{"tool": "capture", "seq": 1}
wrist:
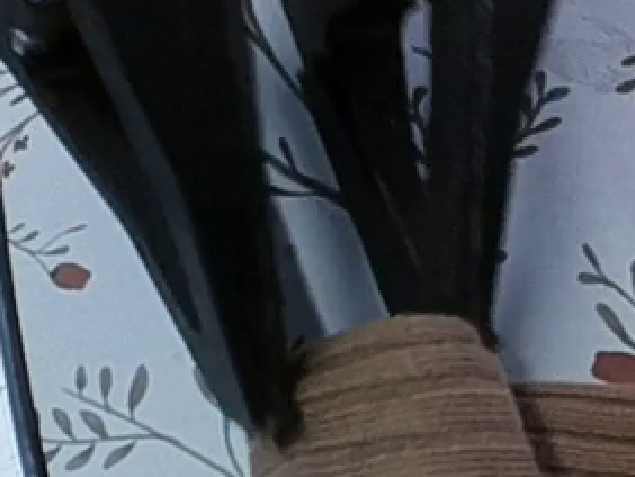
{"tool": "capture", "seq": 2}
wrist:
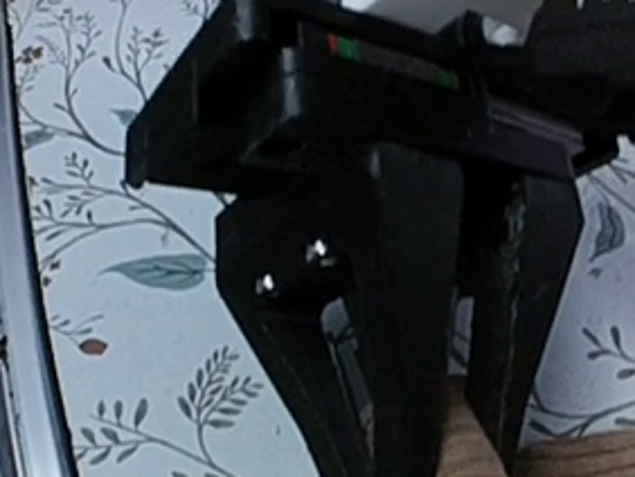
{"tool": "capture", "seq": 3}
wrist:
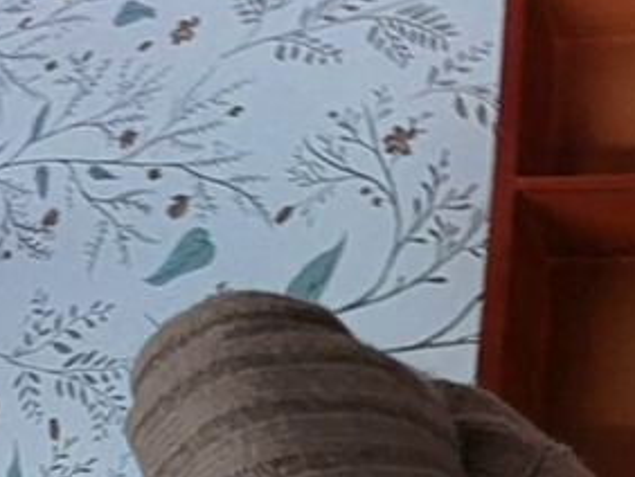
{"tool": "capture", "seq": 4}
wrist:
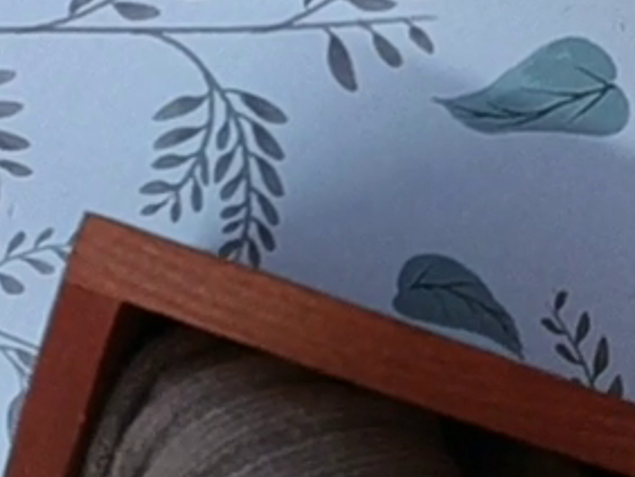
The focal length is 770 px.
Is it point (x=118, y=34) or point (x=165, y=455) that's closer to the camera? point (x=165, y=455)
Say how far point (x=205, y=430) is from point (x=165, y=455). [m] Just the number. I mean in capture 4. 0.005
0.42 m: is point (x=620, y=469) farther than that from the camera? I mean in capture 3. No
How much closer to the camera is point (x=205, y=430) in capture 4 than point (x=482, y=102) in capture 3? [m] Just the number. 0.197
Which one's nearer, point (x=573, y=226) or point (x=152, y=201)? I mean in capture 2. point (x=573, y=226)
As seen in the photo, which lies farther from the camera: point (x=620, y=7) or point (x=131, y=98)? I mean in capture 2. point (x=131, y=98)
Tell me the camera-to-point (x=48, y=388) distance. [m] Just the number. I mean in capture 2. 0.204
